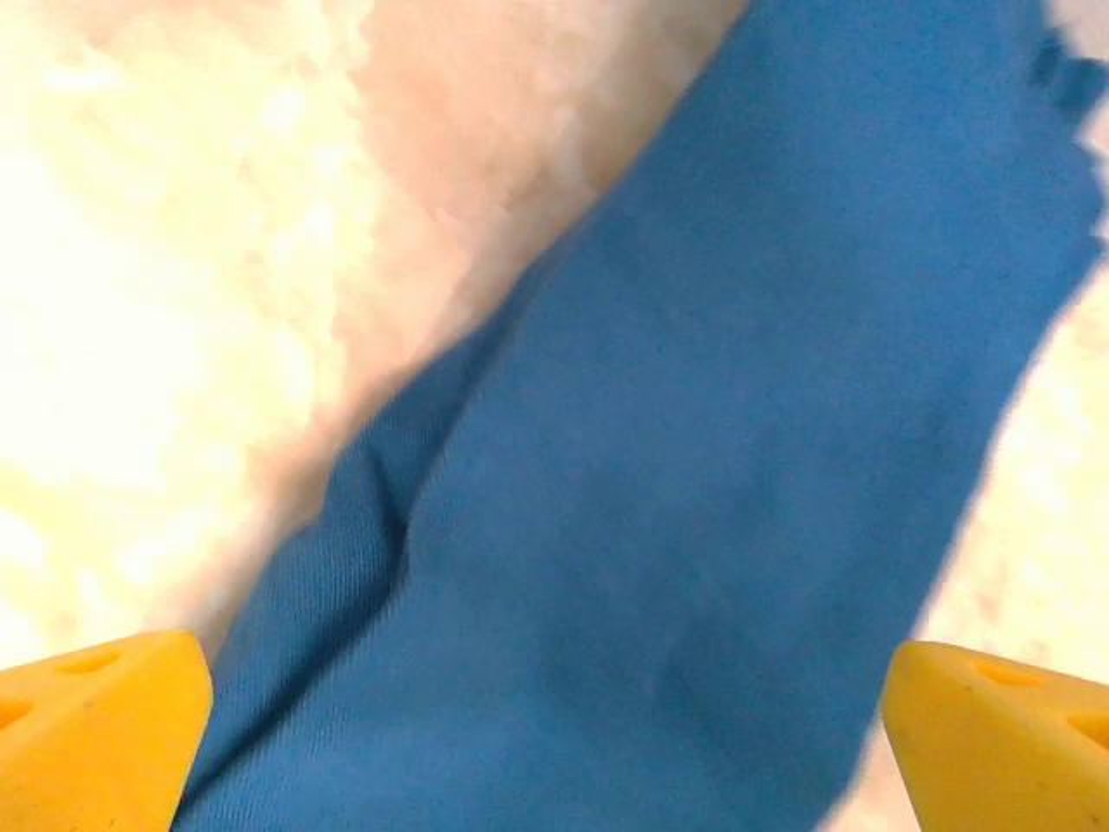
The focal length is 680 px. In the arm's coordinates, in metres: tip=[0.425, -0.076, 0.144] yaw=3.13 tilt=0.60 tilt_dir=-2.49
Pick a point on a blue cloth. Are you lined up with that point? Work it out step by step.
Blue cloth: at (693, 435)
Spot straight below the gripper: (361, 509)
Gap right in the image ≈ 0.117 m
Gap up in the image ≈ 0.014 m
Image right, in the arm's axes = (cos(yaw), sin(yaw)) = (cos(3.13), sin(3.13)) = (-1.000, 0.012)
Image up, in the arm's axes = (-sin(yaw), cos(yaw)) = (-0.012, -1.000)
Move = gap right × image right + gap up × image up = 0.117 × (-1.000, 0.012) + 0.014 × (-0.012, -1.000) = (-0.117, -0.013) m
Target = tip + move = (0.425, -0.076) + (-0.117, -0.013) = (0.308, -0.089) m
Distance to move = √((-0.117)² + (-0.013)²) = 0.118 m
Lined up (within 0.02 m)? 0.118 ≥ 0.02, so no
